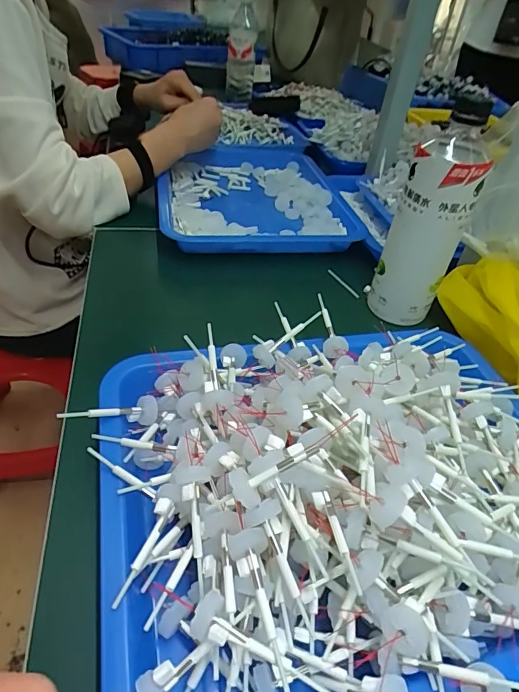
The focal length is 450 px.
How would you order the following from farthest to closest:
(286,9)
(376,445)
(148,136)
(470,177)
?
(286,9)
(148,136)
(470,177)
(376,445)

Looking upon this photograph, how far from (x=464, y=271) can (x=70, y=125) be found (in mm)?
763

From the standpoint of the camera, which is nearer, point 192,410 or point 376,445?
point 376,445

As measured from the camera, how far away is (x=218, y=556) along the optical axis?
0.814 ft

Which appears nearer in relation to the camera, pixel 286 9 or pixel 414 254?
pixel 414 254

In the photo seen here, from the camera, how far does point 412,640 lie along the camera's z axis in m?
0.205

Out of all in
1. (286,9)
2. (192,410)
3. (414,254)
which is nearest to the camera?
(192,410)

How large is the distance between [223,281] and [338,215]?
220 mm

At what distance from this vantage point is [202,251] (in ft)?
1.806

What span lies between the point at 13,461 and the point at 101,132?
72.4 cm

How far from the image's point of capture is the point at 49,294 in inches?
28.98

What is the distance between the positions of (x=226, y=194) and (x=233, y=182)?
50mm

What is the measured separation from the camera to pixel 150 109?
82.4 cm

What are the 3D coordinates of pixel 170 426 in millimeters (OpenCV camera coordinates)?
(-66, 60, 333)

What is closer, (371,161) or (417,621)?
(417,621)

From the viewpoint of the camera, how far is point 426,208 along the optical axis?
409mm

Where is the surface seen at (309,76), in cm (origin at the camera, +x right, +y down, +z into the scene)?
(15.9, -85.9, 143.5)

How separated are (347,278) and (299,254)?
7.3cm

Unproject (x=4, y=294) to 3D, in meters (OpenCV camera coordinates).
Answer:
(-0.400, -0.081, 0.708)

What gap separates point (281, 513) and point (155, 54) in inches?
52.33

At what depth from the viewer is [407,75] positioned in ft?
2.274

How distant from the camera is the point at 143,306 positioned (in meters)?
0.559

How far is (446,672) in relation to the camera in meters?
0.209
